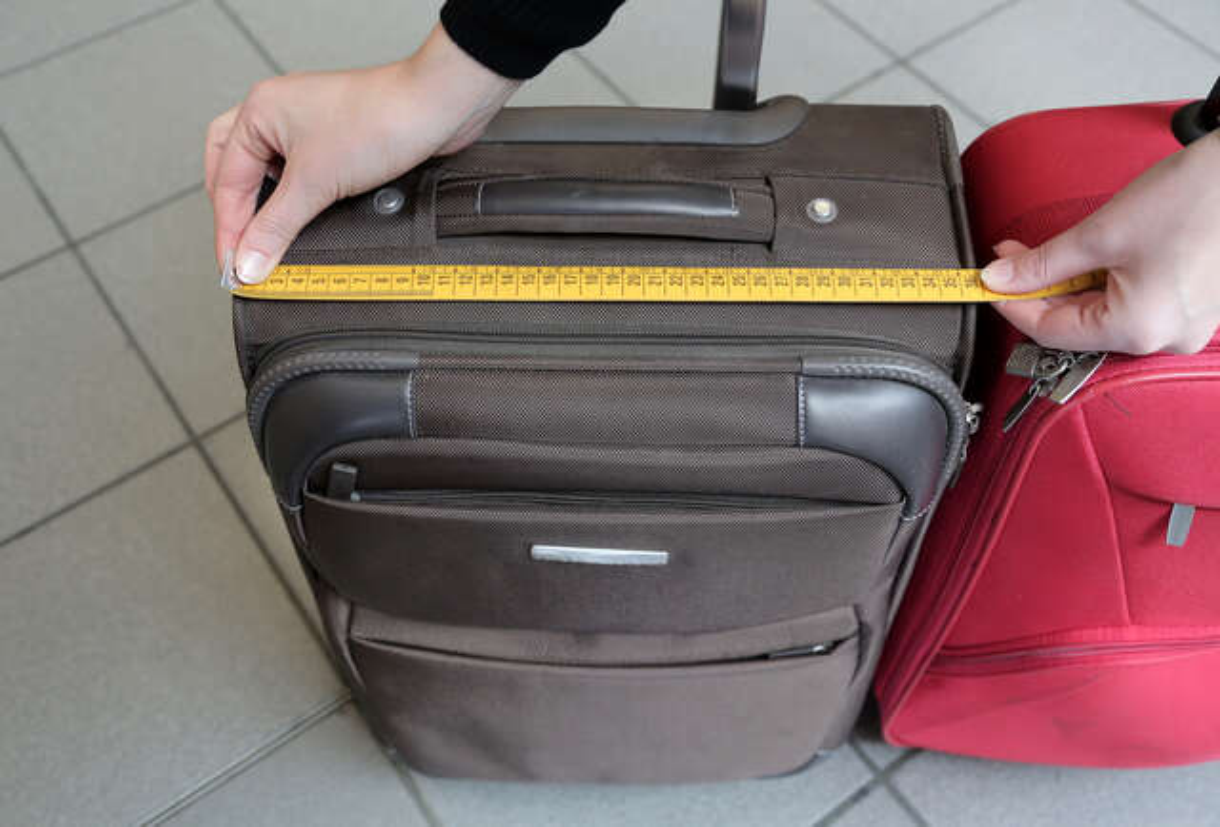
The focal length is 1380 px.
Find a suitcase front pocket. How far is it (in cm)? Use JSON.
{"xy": [595, 559], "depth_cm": 68.8}
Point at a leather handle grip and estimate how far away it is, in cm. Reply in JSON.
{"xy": [605, 208], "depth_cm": 68.4}
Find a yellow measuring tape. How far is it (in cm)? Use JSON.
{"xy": [622, 281], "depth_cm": 67.4}
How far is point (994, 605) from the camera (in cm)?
78.3
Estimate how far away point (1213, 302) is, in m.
0.621
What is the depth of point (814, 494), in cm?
67.6
